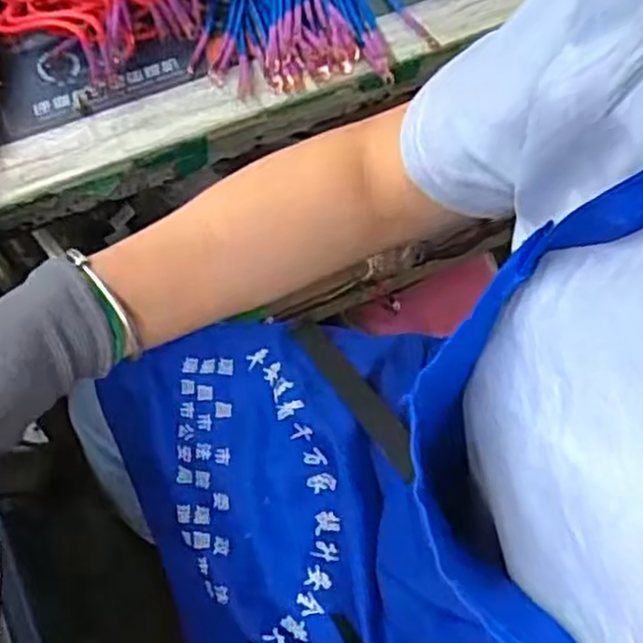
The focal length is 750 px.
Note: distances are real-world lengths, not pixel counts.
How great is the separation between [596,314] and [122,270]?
216 millimetres

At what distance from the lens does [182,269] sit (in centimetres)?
36.8

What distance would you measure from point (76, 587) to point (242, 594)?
53.2cm

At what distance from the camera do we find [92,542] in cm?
101.5

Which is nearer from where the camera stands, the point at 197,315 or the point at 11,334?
the point at 11,334

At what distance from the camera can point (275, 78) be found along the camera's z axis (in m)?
0.590

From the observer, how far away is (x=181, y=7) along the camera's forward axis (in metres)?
0.586

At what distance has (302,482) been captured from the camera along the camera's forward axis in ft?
1.916

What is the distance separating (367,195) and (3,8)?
0.354m

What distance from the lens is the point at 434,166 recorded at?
362 mm

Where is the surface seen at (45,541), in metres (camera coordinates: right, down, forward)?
(-0.379, 0.301, 0.971)

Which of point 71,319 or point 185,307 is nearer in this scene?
point 71,319

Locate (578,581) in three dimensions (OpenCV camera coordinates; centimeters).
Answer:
(8.8, 9.1, 26.7)

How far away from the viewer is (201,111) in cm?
57.6

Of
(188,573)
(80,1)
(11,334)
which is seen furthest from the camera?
(188,573)

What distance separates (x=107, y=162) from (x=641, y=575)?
45.0 centimetres

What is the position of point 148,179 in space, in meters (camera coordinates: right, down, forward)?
(-0.137, -0.110, 0.578)

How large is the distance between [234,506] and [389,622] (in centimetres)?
15.6

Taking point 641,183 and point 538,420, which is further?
point 538,420

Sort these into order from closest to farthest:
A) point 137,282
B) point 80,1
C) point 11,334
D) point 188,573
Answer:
point 11,334
point 137,282
point 80,1
point 188,573

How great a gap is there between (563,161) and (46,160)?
39.0 cm

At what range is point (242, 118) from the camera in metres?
0.582

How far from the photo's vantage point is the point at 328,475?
0.581m
